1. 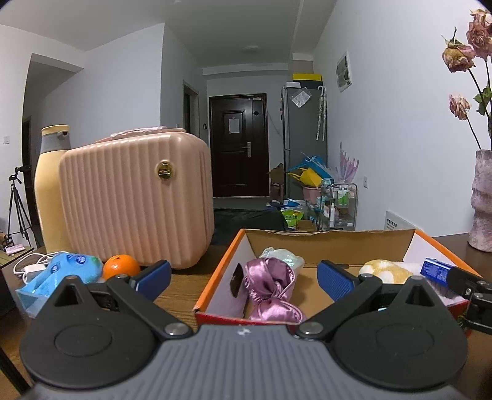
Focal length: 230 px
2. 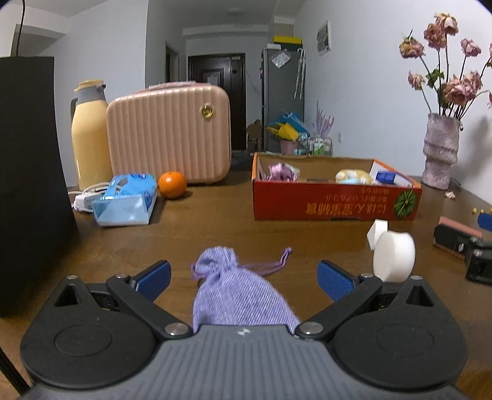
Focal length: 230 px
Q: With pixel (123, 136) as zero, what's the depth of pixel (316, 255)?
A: My estimate is -0.18 m.
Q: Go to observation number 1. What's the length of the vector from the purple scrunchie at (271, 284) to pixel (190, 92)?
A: They're about 3.88 m apart.
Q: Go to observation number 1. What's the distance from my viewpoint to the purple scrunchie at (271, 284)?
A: Roughly 0.26 m from the viewpoint.
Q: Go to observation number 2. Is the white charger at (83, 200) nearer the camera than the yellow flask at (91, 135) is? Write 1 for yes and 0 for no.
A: 1
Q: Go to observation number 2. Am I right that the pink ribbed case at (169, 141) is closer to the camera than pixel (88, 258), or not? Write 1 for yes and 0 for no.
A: 0
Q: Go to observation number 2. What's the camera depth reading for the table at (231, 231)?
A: Roughly 0.36 m.
